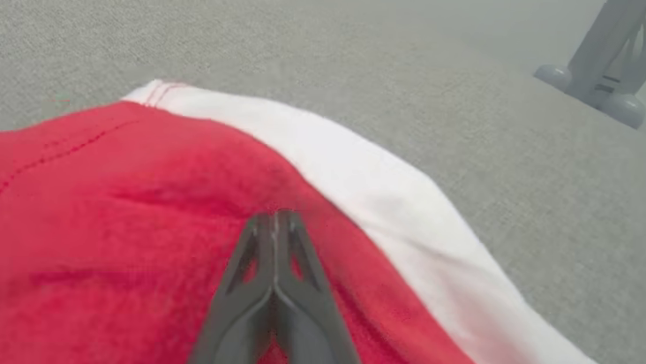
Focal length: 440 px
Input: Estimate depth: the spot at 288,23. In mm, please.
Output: 271 millimetres.
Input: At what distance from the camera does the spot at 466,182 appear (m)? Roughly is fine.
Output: 0.19 metres.
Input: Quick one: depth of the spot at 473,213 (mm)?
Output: 182 millimetres.
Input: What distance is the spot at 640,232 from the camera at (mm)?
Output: 194 millimetres.
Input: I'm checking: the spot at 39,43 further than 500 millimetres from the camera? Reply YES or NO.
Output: NO.
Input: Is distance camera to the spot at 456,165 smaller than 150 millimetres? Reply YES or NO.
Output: NO.
